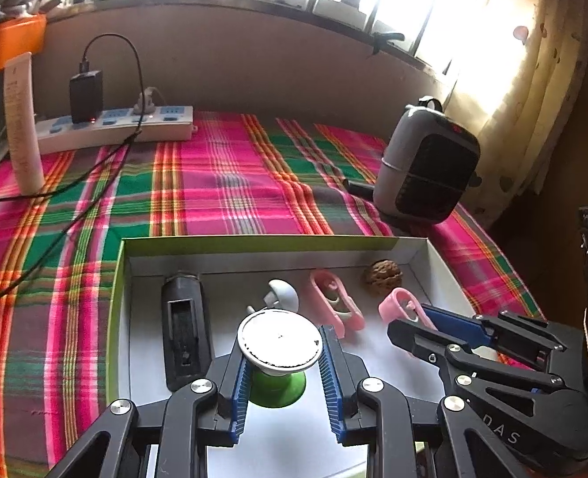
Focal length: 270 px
How far apart are the point at (307, 207) and the point at (156, 90) in real space, point to point? Report lengths in mm. Digits only.
296
Which would the camera see as farther away: the point at (410, 319) or the point at (405, 422)?
point at (410, 319)
distance from camera to the point at (139, 288)? Report lengths in mm. Digits only.
153
Determine the additional camera distance of the point at (156, 90) over the point at (117, 250). Report lengths in mm. Digits only.
158
Which one is less deep in the scene, the point at (388, 249) or the point at (307, 207)?
point at (388, 249)
What's the 3D distance the point at (117, 250) to the point at (139, 288)? Report lengths in mm. Digits only.
41
Measure the point at (405, 422) to the point at (388, 249), straight line. Report lengths in mm. Digits only.
175
